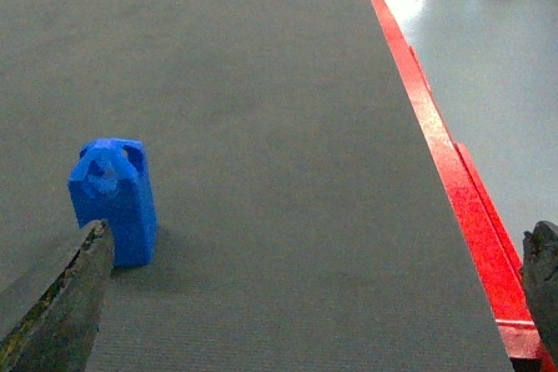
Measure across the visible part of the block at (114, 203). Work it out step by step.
True span ≈ 5.3 cm
Edge pixels: (74, 211), (152, 197)
Span in the image = √((152 − 74)² + (211 − 197)²) = 79 px
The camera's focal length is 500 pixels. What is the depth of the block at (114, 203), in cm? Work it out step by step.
Depth = focal length × true span ÷ span in the image = 500 × 5.3 ÷ 79 = 33.5 cm
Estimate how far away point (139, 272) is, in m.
0.360
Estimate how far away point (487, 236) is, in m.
0.402
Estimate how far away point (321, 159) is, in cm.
49.3
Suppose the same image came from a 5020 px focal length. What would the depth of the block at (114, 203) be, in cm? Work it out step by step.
Depth = focal length × true span ÷ span in the image = 5020 × 5.3 ÷ 79 = 336.8 cm
